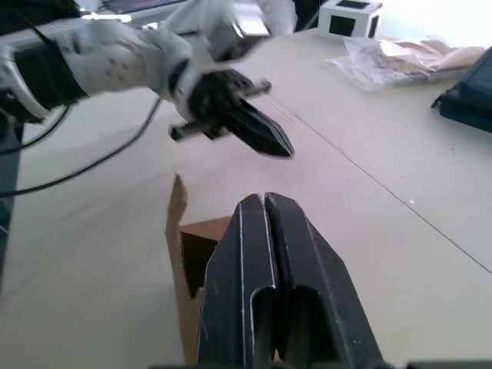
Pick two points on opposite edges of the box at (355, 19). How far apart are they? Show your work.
Physical size ≈ 12.9 cm
Edge pixels: (319, 19), (379, 19)
Apparent size = 379 − 319 = 60 px
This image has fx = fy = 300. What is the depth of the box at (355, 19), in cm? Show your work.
Distance from the camera = focal length × physical size / apparent size = 300 × 12.9 / 60 = 64.5 cm
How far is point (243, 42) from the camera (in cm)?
22.5
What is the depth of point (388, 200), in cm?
31.6
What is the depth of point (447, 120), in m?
0.420
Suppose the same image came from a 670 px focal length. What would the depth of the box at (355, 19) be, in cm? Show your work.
Distance from the camera = focal length × physical size / apparent size = 670 × 12.9 / 60 = 144.1 cm
